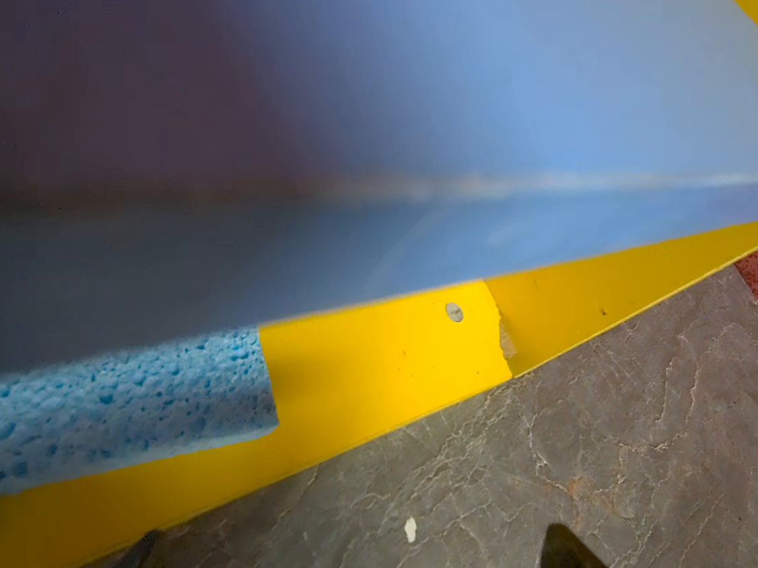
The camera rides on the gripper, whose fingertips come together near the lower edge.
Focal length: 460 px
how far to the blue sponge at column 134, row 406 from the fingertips approximately 6.8 centimeters
